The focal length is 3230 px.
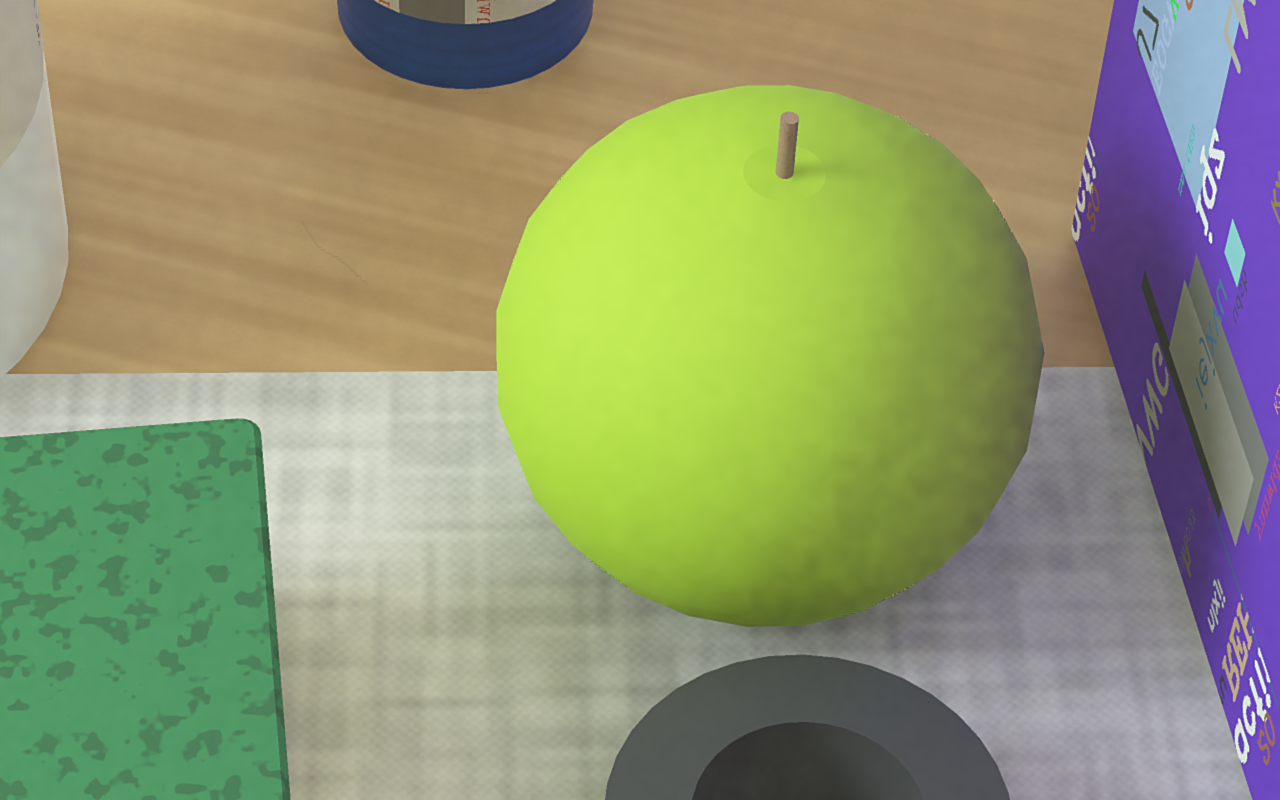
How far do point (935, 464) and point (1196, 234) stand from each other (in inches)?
2.32

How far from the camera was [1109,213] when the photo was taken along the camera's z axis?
0.514 metres

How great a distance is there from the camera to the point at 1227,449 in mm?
461

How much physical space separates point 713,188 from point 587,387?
0.105 feet

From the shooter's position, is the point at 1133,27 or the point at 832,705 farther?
the point at 1133,27

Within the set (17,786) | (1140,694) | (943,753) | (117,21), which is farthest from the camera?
(117,21)

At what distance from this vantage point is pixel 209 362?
1.686 ft

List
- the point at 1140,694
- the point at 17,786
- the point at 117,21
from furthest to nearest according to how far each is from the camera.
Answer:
the point at 117,21 > the point at 1140,694 > the point at 17,786

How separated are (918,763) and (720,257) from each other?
7.5 centimetres

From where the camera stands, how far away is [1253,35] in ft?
1.425

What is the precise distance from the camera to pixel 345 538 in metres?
0.490

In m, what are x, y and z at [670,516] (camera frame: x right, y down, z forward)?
(0.004, 0.016, 0.439)

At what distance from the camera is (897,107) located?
1.837ft

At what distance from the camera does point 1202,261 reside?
46.6cm

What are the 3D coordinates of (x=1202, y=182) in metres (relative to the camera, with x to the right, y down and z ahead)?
(0.081, -0.031, 0.463)

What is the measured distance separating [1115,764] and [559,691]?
81 mm

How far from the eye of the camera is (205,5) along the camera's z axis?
572 millimetres

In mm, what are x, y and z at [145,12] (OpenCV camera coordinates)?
(-87, -68, 570)

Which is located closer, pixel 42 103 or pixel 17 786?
pixel 17 786

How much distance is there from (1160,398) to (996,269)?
57mm

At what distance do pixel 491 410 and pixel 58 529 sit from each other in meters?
0.091

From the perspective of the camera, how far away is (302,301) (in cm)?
52.4

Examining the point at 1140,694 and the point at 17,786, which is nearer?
the point at 17,786
